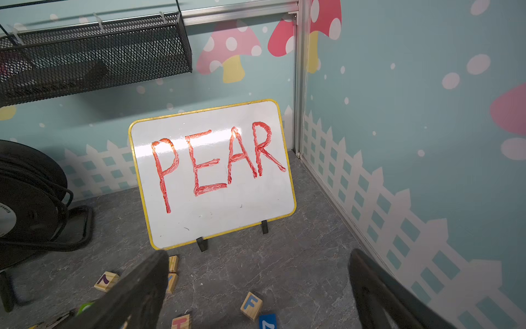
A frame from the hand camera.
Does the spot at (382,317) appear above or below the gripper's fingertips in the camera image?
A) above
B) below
B
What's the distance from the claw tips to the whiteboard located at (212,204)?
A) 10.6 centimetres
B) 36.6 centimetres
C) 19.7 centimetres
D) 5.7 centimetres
B
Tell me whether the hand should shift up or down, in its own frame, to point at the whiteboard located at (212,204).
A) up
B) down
B
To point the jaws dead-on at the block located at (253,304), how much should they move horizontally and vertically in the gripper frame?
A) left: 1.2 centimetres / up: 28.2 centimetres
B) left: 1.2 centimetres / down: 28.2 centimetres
B
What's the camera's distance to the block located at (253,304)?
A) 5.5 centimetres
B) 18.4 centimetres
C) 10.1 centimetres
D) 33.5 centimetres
D
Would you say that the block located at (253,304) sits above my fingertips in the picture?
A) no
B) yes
A
